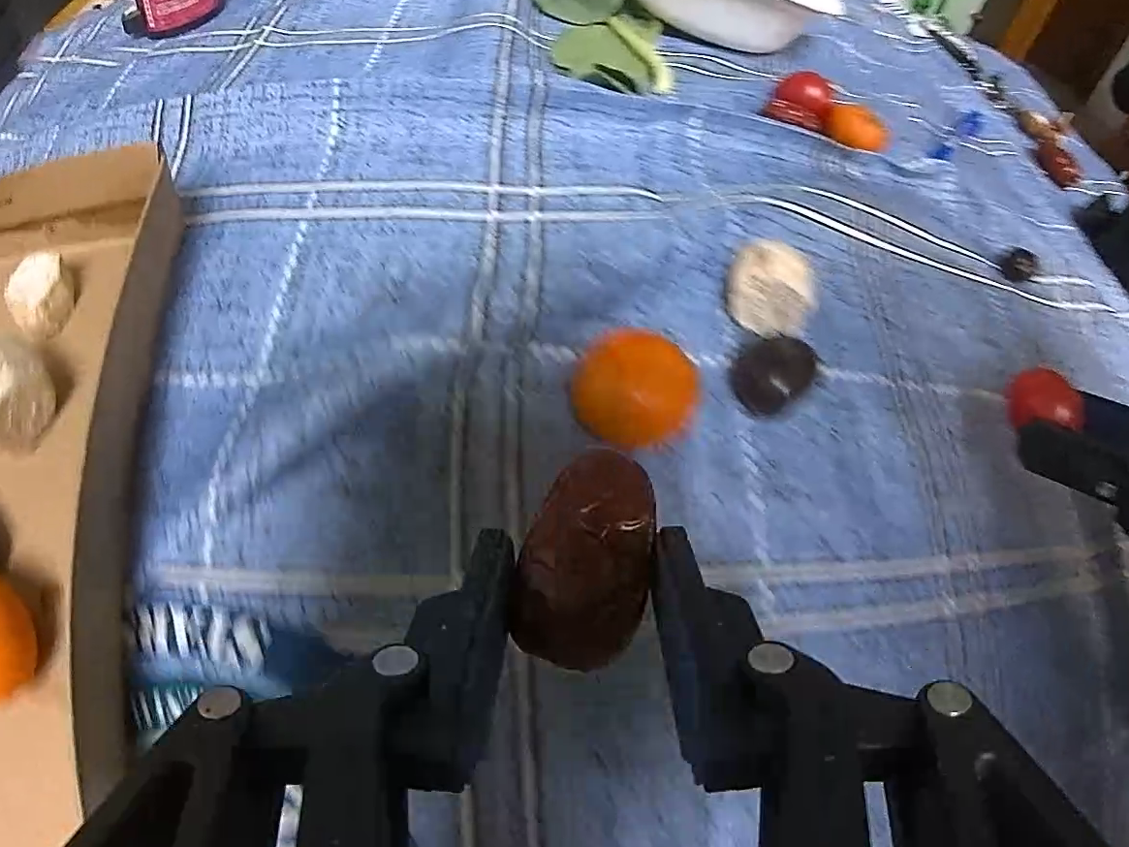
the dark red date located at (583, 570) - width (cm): 2.5
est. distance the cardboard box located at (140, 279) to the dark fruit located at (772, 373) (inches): 7.6
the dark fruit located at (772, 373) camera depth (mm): 171
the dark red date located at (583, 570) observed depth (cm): 10.3
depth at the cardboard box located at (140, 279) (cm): 13.8
